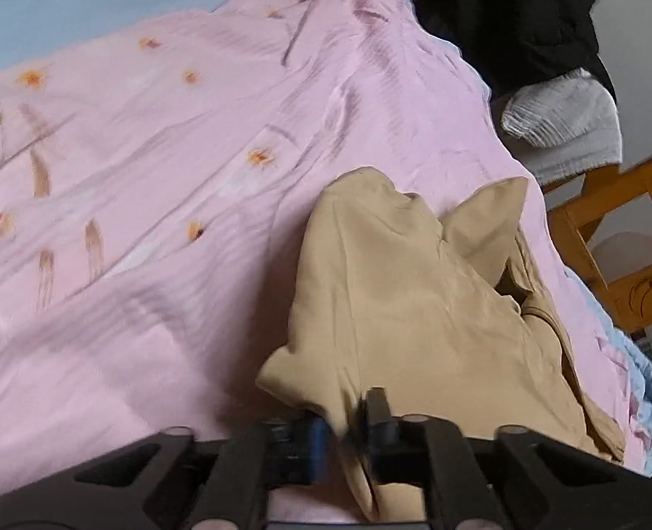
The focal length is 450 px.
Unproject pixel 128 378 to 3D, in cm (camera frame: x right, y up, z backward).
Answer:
(-6.9, -3.8, -14.2)

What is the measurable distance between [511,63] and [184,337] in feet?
2.827

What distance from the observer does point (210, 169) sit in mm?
206

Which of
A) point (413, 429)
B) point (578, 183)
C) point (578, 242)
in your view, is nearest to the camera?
point (413, 429)

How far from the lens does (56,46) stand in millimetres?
172

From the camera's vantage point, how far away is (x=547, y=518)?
0.055 metres

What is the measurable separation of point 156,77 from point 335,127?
0.410 ft

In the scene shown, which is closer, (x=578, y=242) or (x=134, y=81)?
(x=134, y=81)

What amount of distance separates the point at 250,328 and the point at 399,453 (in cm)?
10.0

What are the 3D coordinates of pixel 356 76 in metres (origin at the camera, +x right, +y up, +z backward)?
(0.022, 0.149, -0.334)

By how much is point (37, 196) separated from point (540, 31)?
0.873m

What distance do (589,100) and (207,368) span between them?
1.055 meters

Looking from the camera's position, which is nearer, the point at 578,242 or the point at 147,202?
the point at 147,202

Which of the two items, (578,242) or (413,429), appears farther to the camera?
(578,242)

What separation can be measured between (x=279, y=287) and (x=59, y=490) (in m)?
0.148

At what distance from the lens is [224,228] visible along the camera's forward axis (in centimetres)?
19.4

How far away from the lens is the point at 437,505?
6.4 centimetres

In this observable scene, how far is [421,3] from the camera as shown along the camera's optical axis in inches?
33.58

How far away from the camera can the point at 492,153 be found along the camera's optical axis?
1.710 ft

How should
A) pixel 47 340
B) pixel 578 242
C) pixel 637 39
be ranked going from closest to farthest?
1. pixel 47 340
2. pixel 578 242
3. pixel 637 39

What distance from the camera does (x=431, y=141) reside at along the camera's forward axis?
1.261ft

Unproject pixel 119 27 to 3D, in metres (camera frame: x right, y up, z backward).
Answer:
(-0.113, 0.130, -0.203)

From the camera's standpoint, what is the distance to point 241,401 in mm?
170
